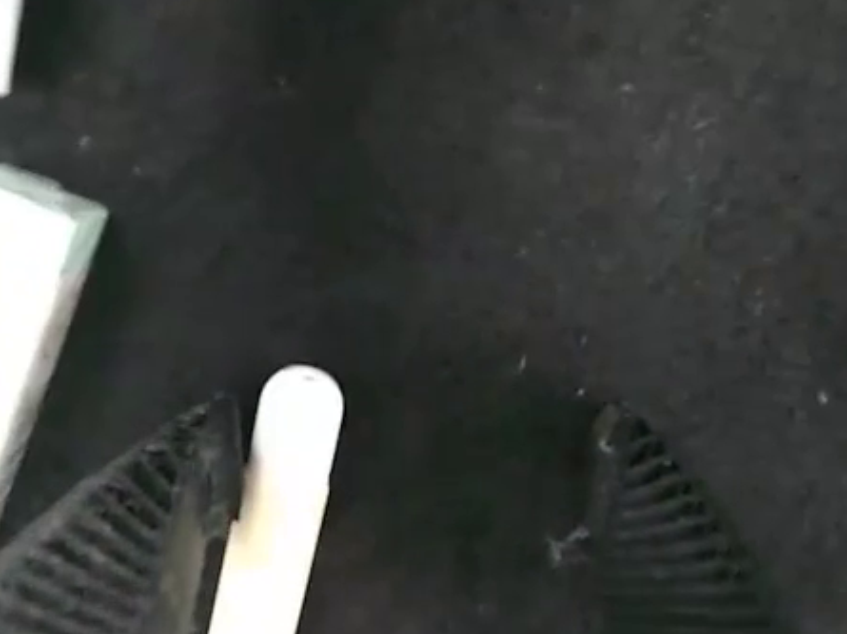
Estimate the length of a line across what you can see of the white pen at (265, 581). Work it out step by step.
Actual size ≈ 1.3 cm
Edges: (221, 570), (304, 592)
Size in pixels = √((304 − 221)² + (592 − 570)²) = 86 px
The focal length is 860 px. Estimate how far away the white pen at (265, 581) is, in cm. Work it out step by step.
Depth = focal length × actual size ÷ size in pixels = 860 × 1.3 ÷ 86 = 13.0 cm
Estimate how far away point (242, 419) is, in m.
0.126
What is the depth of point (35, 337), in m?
0.109
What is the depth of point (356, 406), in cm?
12.5
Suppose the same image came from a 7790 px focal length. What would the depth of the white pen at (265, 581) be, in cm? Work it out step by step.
Depth = focal length × actual size ÷ size in pixels = 7790 × 1.3 ÷ 86 = 117.8 cm
